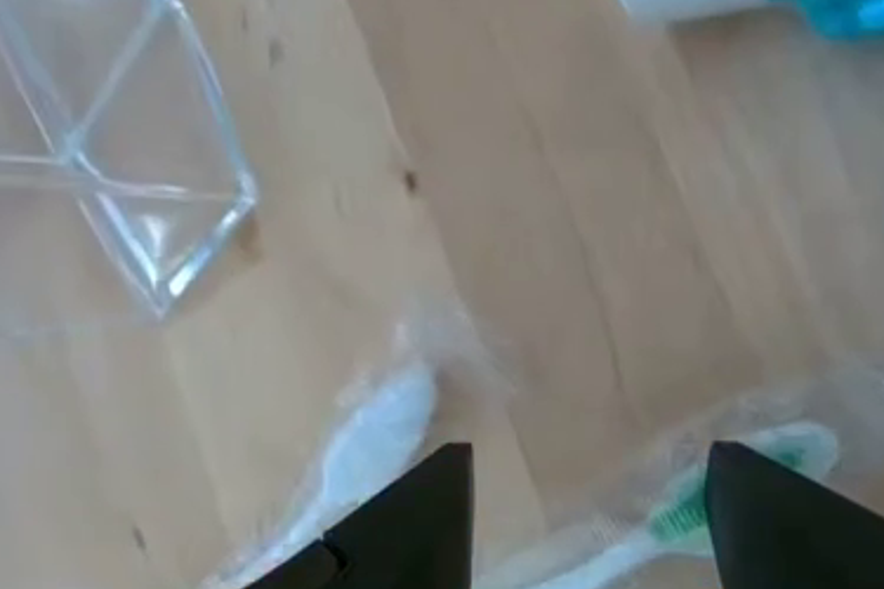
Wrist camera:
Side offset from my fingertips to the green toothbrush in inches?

1.3 inches right

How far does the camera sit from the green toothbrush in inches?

4.7 inches

